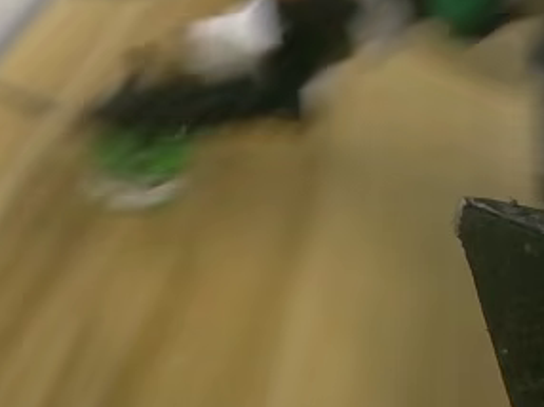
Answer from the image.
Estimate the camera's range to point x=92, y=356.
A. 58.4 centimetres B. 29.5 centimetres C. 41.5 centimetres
B.
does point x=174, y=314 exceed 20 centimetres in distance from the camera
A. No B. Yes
B.
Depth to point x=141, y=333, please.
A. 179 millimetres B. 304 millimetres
B.
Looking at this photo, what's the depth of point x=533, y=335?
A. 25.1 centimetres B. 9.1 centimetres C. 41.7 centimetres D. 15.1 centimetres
B.
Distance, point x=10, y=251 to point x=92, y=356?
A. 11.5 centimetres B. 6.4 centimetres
B.
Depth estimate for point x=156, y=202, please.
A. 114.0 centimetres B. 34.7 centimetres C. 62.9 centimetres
B.
